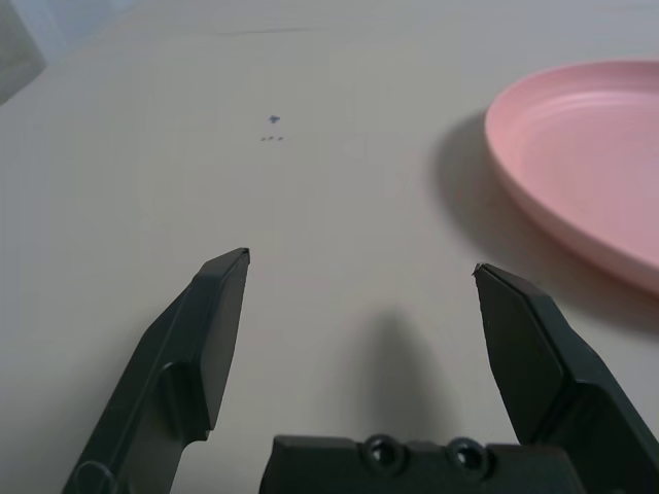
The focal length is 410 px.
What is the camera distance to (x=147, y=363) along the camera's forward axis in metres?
0.077

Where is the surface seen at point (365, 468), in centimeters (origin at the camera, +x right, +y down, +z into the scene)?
(0.5, 3.1, 5.6)

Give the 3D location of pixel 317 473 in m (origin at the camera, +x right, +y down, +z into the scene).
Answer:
(-0.002, 0.031, 0.056)

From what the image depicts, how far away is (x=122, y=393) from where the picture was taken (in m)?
0.071

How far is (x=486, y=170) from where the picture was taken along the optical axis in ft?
0.759

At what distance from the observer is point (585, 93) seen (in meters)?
0.255

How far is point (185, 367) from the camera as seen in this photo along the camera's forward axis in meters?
0.078

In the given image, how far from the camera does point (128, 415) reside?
6.7cm

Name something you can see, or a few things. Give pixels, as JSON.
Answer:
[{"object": "pink plate", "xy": [587, 164]}]

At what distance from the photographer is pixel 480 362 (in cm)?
15.6

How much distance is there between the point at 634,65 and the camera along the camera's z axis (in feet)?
0.818
